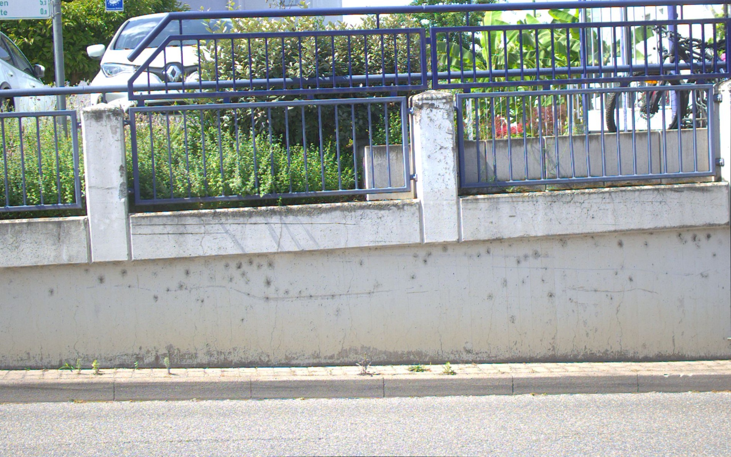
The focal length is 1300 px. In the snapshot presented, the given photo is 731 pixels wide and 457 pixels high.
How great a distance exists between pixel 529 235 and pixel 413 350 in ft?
4.21

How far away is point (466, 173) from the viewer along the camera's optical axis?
10.3m

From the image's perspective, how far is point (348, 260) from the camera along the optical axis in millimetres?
10213

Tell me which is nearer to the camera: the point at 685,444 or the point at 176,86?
the point at 685,444

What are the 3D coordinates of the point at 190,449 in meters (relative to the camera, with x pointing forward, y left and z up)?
(7.83, 1.03, -1.35)

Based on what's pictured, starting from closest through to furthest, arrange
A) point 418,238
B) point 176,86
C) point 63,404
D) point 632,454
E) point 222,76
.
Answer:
point 632,454 → point 63,404 → point 418,238 → point 222,76 → point 176,86

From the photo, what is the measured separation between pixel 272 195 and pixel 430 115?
1.38 meters

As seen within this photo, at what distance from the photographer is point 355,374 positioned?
33.2 ft

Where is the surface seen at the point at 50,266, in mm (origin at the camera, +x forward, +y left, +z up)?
(9838, 2360, -318)

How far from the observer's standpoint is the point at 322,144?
1116 centimetres

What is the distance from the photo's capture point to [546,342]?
10457mm

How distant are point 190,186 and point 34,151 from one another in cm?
138

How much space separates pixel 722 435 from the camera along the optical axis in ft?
28.1

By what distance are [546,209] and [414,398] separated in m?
1.84

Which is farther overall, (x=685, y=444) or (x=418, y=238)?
(x=418, y=238)

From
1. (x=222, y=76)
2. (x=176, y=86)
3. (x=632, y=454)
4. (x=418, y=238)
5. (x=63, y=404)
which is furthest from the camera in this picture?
(x=176, y=86)

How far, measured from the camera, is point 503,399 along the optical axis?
9901 millimetres

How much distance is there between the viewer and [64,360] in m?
10.0

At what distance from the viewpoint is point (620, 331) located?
10.5 metres

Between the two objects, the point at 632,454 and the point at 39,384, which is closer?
the point at 632,454

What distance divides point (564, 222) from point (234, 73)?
3013 millimetres

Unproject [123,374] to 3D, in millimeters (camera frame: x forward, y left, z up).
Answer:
(9991, 1839, -1142)

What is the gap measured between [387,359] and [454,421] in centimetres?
140
